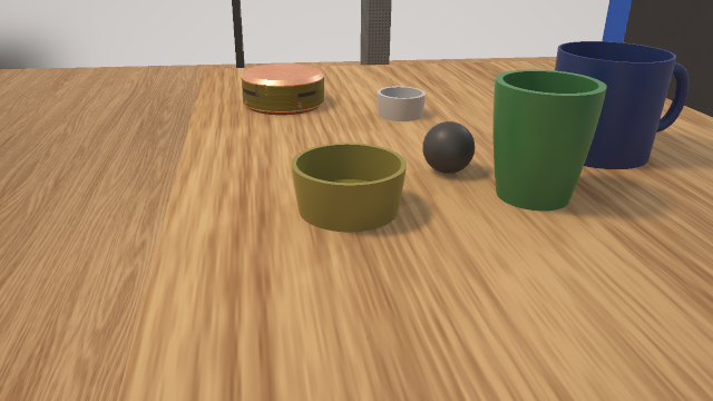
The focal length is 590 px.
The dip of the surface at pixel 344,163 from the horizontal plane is 83 degrees.
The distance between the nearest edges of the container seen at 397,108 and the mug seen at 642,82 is 4.9 inches.
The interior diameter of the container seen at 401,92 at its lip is 1.6 inches.
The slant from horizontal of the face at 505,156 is 82 degrees.
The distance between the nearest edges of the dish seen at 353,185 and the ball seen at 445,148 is 1.8 inches.
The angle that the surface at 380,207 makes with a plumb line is 8 degrees.
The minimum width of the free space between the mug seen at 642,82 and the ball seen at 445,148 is 3.2 inches.
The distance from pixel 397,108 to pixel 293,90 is 4.1 inches.
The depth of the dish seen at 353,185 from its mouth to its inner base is 1.0 inches.
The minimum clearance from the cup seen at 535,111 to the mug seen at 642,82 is 1.7 inches.
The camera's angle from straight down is 65 degrees.
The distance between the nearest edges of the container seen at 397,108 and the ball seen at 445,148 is 4.3 inches.
